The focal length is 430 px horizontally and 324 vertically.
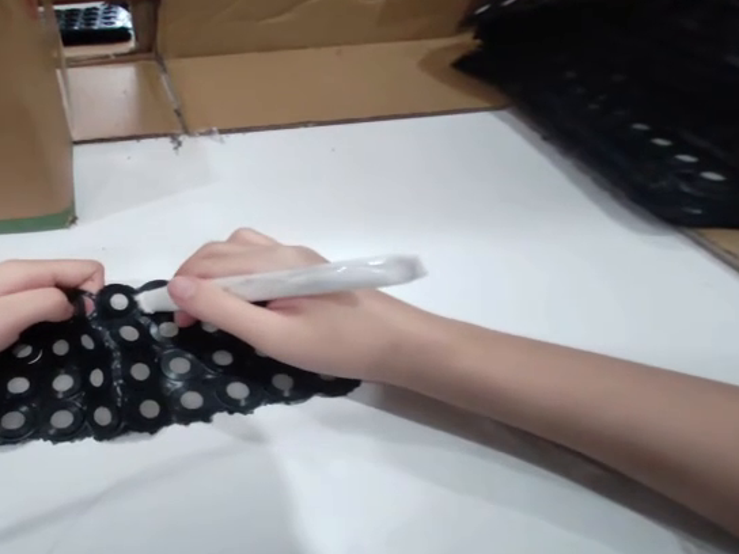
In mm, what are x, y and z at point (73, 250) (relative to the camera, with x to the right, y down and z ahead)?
(-172, -26, 225)

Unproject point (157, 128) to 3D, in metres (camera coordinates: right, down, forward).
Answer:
(-0.163, -0.169, 0.335)

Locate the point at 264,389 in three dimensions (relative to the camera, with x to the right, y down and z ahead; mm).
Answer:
(-44, 70, 202)

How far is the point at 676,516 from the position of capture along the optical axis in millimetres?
228

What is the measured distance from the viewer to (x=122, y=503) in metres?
0.144

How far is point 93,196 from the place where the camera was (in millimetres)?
265

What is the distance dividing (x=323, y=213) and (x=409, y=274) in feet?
0.571

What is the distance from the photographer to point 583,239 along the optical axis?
13.91 inches

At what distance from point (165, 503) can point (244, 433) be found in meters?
0.051

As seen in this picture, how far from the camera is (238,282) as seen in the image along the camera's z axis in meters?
0.169

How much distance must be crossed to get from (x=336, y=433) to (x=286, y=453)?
0.026 m

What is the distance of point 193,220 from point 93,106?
7.84 inches

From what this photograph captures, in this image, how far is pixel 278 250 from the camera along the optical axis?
0.574 feet

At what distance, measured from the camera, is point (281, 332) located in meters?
0.165

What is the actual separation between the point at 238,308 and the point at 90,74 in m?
0.406

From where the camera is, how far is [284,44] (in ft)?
1.503

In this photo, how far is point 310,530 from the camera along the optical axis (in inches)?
6.63
